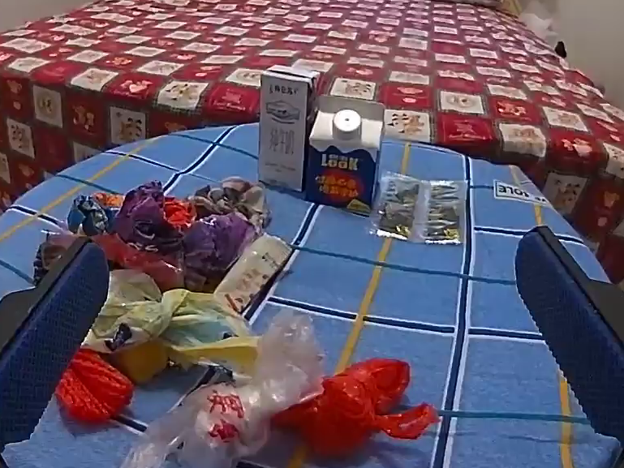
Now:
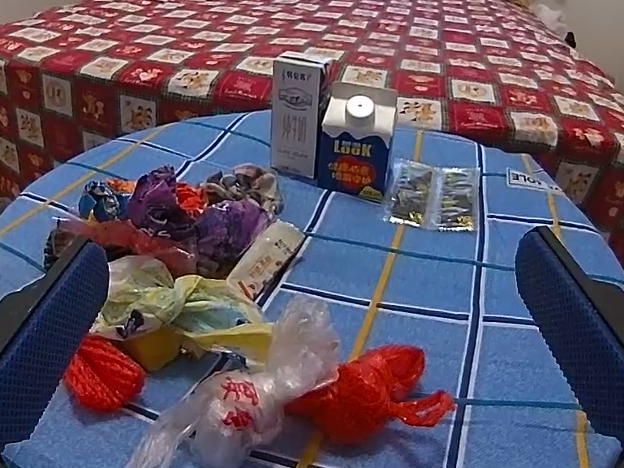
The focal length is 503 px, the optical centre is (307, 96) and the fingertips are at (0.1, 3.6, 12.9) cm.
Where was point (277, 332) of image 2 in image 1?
[262, 345]
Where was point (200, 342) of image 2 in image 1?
[187, 355]
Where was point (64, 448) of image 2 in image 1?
[54, 459]
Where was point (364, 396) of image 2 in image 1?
[349, 408]
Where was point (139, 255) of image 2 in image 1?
[126, 268]
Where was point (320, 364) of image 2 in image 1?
[305, 378]
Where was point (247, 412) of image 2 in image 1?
[233, 424]
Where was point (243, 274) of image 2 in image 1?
[230, 287]
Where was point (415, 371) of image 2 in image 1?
[400, 384]
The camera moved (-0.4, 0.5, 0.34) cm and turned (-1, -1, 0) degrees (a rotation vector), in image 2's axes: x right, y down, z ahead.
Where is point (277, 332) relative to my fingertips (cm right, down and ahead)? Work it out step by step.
Same point in image 1: (262, 345)
Lens distortion: too large to triangulate
Depth ~ 25.4 cm
Right of the camera ~ -1.6 cm
Down from the camera ~ 13.0 cm
From the fingertips = (right, down, depth) - fingertips = (-1.6, 13.0, 25.4) - (0.1, 3.6, 12.9) = (-1.7, 9.4, 12.5) cm
Between the fingers? no
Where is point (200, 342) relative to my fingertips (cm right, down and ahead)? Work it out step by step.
Same point in image 1: (187, 355)
Lens distortion: too large to triangulate
Depth ~ 27.9 cm
Right of the camera ~ -6.6 cm
Down from the camera ~ 15.3 cm
From the fingertips = (right, down, depth) - fingertips = (-6.6, 15.3, 27.9) - (0.1, 3.6, 12.9) = (-6.7, 11.7, 15.0) cm
Between the fingers? no
